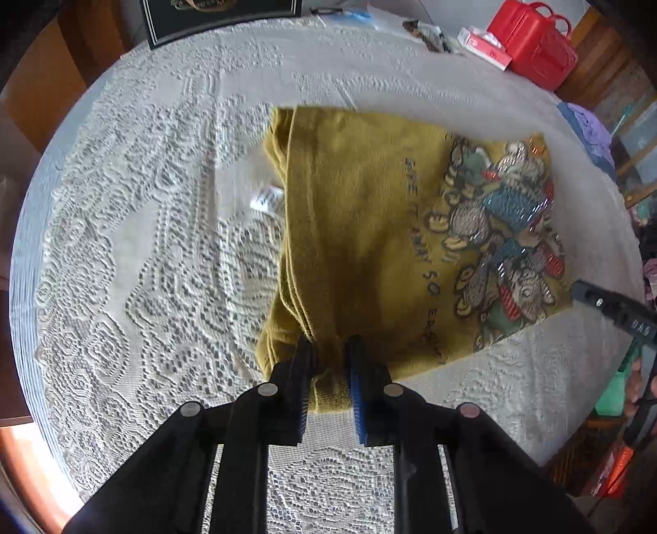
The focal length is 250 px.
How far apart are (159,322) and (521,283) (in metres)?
0.257

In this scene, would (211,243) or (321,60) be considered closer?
(211,243)

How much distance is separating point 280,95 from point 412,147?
14.0cm

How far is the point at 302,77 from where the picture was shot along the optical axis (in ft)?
0.688

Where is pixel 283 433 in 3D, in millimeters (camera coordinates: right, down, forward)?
(-13, 47, 66)

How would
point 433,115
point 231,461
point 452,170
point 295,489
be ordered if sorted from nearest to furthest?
point 231,461, point 295,489, point 452,170, point 433,115

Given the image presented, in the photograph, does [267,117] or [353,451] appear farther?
[267,117]

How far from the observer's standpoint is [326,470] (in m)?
0.129

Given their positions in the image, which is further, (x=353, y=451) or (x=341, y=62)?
(x=341, y=62)

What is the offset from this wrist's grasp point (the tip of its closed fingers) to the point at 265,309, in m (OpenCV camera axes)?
(-0.038, -0.015, 0.020)

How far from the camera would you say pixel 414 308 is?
0.146 meters

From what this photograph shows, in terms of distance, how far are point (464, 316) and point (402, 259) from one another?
5.6cm

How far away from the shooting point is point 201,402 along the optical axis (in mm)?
131

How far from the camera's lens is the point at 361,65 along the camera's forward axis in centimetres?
23.0

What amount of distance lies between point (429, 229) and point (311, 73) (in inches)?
8.68

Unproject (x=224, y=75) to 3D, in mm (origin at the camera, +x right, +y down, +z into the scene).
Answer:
(-118, -232, 202)

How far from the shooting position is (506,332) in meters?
0.141

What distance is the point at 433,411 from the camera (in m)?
0.068

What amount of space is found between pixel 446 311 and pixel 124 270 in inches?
8.91

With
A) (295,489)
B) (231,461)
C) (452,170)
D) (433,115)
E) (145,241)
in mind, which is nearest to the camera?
(231,461)

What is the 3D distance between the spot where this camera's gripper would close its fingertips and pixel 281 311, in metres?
0.031

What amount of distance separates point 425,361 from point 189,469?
0.436 ft

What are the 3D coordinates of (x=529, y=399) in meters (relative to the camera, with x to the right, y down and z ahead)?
(0.184, 0.110, 0.155)

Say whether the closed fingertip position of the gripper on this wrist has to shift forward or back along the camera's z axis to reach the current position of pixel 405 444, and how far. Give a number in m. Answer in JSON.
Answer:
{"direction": "back", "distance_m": 0.076}

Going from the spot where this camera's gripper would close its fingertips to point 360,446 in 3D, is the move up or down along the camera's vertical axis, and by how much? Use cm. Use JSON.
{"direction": "down", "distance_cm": 7.4}

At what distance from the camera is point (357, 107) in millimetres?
205

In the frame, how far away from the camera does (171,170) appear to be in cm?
16.5
